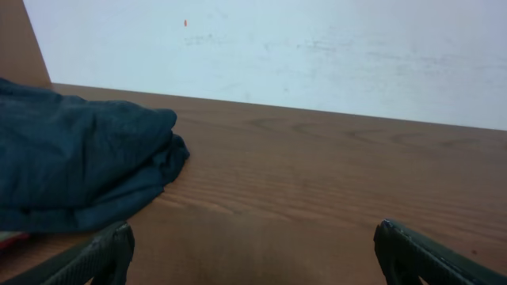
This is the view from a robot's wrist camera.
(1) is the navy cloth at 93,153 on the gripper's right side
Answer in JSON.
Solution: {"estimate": false}
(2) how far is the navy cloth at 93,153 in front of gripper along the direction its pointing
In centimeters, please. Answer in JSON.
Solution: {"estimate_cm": 15.7}
